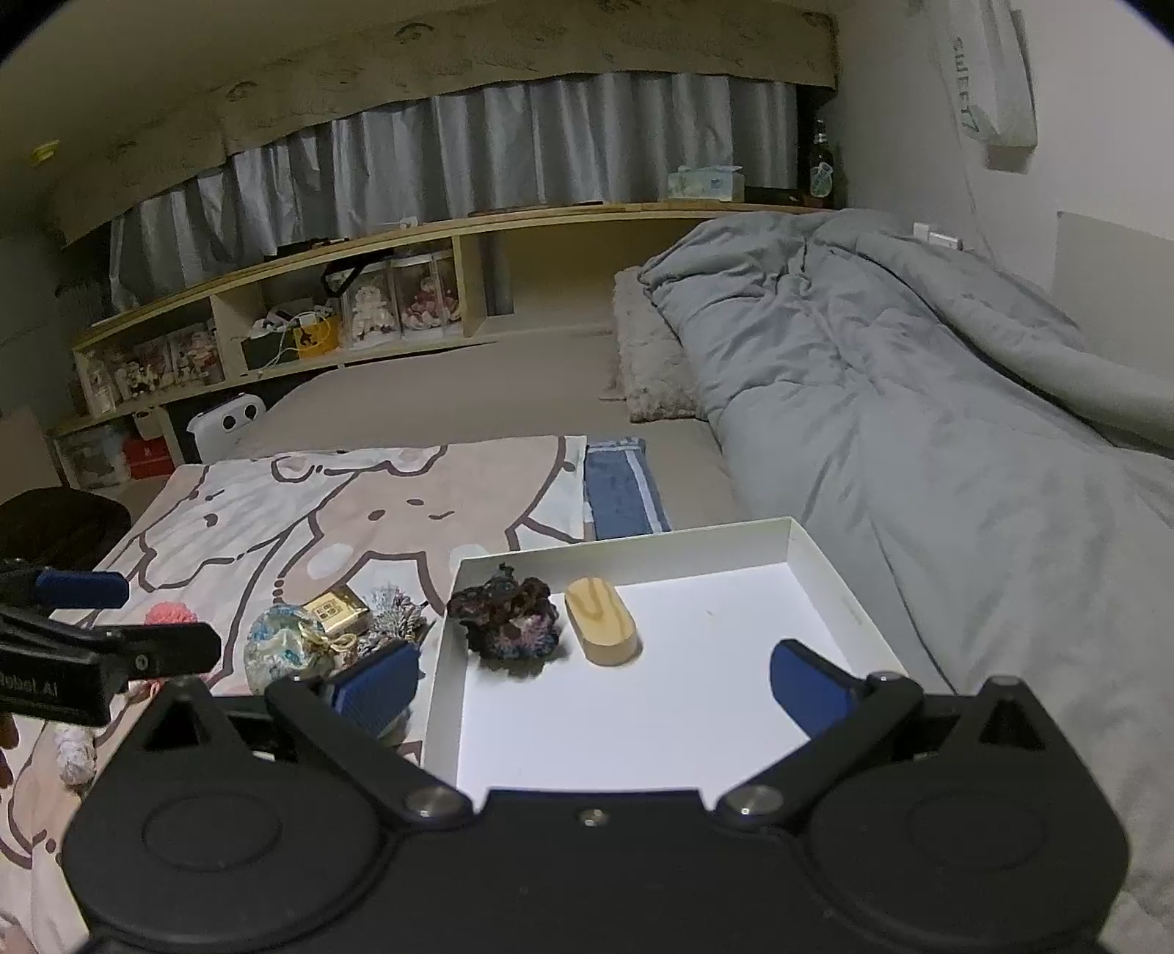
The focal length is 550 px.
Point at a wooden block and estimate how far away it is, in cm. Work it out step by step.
Position in the image: (605, 627)
Edge pixels: (576, 631), (627, 610)
Size in pixels = √((627 − 576)² + (631 − 610)²) = 55 px
True size ≈ 4.6 cm
Distance = focal length × true size / size in pixels = 550 × 4.6 / 55 = 46.0 cm
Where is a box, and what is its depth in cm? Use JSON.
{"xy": [690, 713], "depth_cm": 37.5}
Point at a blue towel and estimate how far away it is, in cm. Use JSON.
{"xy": [617, 478], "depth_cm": 66.5}
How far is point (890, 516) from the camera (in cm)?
40.4
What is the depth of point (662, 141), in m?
1.223
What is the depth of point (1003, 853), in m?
0.037
